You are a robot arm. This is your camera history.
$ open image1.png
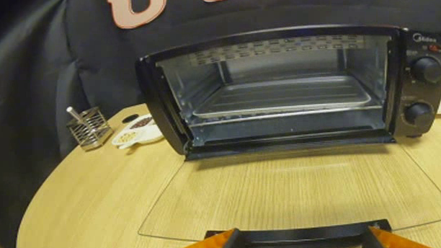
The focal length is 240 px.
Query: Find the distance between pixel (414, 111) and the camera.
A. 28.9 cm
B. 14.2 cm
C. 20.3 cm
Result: C. 20.3 cm
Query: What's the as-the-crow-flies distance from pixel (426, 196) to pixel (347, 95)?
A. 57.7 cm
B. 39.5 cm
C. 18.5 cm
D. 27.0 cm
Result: C. 18.5 cm
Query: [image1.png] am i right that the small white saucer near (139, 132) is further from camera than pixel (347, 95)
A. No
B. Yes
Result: B. Yes
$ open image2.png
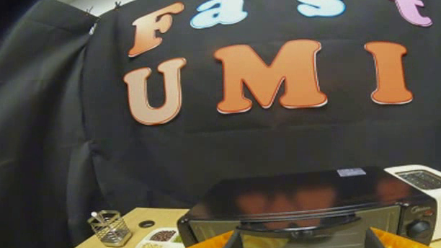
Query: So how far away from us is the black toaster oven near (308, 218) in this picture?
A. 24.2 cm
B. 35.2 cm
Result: A. 24.2 cm
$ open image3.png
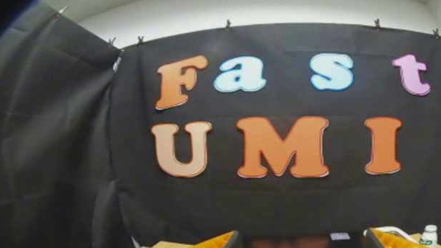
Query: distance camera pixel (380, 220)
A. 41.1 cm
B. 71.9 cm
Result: B. 71.9 cm
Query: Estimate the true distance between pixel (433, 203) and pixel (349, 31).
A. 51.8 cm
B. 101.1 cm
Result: B. 101.1 cm
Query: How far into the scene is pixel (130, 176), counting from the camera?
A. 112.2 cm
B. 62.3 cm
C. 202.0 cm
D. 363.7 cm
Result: A. 112.2 cm
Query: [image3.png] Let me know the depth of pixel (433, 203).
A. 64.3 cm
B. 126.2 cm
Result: A. 64.3 cm
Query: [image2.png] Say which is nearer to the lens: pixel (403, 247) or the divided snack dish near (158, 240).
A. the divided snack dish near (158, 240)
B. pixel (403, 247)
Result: B. pixel (403, 247)
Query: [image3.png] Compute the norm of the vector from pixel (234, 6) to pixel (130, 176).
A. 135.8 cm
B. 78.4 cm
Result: A. 135.8 cm
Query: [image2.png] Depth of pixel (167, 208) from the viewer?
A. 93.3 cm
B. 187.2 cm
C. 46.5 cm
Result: A. 93.3 cm
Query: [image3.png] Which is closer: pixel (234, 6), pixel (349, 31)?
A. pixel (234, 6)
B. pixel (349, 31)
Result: B. pixel (349, 31)
